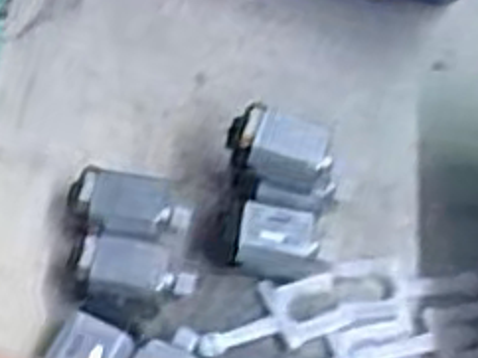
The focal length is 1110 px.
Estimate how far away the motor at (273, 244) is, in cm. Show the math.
Endpoints: (228, 233), (319, 233)
Actual span ≈ 2.5 cm
Span in the image = 319 - 228 = 91 px
Distance = focal length * actual span / span in the image = 1110 * 2.5 / 91 = 30.5 cm
